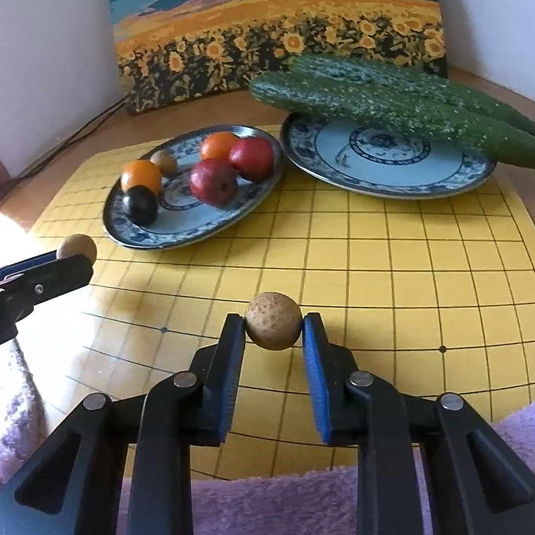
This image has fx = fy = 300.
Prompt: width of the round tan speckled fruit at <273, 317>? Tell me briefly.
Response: I'd put it at 2.2 cm.

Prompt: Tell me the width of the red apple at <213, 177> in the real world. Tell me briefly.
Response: I'd put it at 3.2 cm.

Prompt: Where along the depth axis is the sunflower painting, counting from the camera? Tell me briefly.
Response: I'd estimate 31.5 cm.

